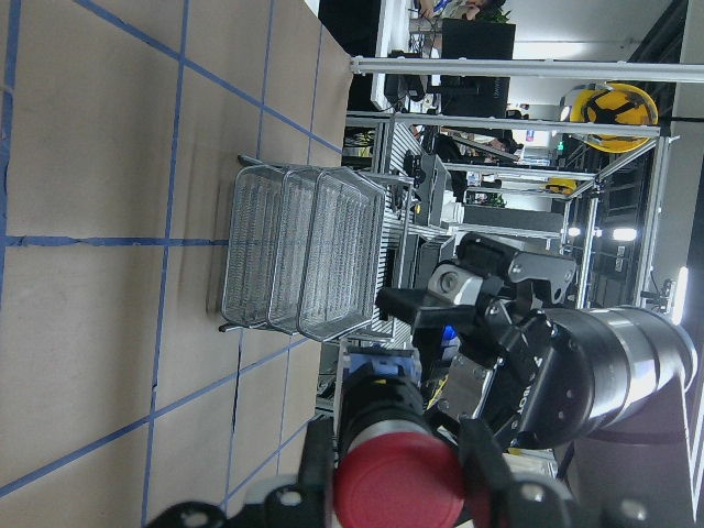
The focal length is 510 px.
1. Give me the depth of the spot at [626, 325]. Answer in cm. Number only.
31.4
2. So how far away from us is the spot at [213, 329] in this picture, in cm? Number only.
82.4
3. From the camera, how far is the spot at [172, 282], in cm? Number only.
70.3
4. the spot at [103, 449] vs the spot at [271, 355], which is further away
spot at [271, 355]
